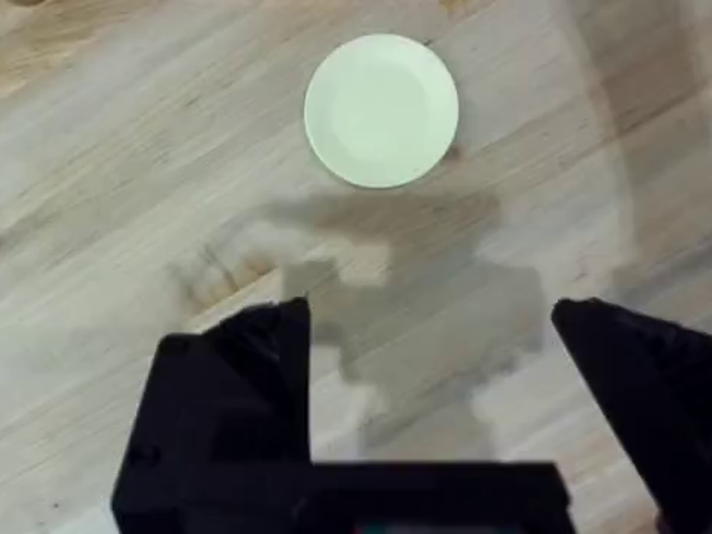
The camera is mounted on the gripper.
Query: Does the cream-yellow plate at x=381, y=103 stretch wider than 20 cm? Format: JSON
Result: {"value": false}
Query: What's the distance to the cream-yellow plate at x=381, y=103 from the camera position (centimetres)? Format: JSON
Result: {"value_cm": 40.7}
